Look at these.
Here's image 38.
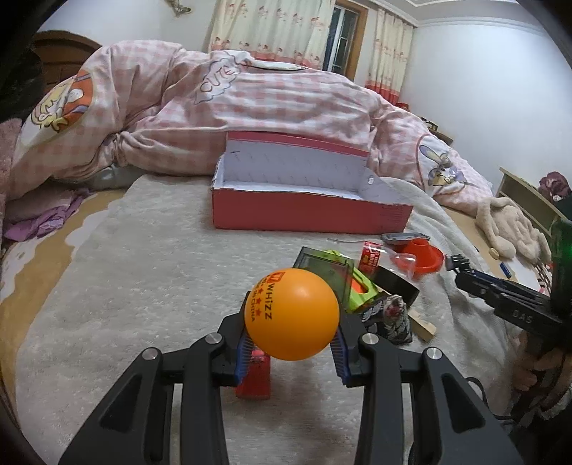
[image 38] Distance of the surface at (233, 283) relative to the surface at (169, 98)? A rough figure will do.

Just about 409 mm.

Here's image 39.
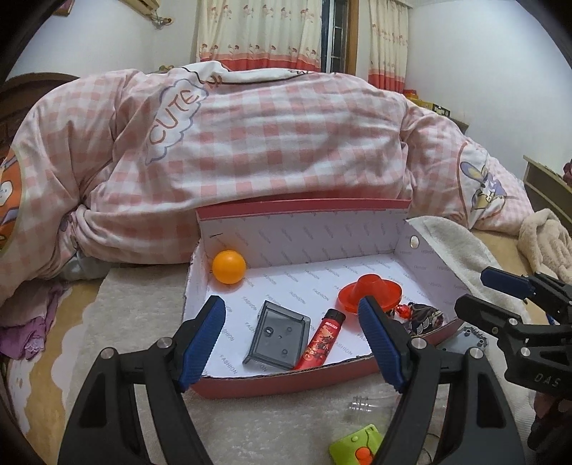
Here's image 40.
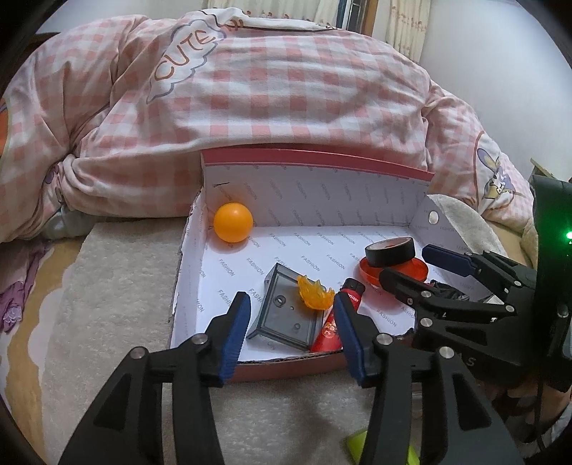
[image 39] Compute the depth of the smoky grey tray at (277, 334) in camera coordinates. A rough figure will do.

The camera is 187 mm from the smoky grey tray at (277, 334).

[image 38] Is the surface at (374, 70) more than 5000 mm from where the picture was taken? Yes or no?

No.

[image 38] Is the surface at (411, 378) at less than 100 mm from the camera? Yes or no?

Yes.

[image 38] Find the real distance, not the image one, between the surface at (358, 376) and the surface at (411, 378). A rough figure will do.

Somewhere around 22 mm.

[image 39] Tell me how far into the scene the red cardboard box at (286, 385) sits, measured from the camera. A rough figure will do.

Maybe 135 mm.

